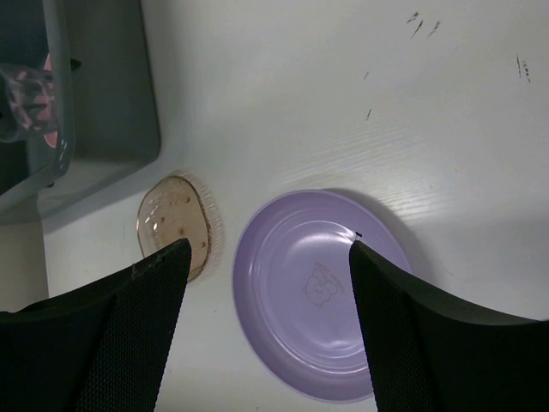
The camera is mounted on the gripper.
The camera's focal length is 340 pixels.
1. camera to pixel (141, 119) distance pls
~45.4 cm
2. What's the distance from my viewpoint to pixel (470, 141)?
~26.3 cm
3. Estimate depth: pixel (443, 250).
~27.5 cm
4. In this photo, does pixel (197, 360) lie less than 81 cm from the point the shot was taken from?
yes
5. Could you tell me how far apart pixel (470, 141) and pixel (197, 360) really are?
~40.9 cm
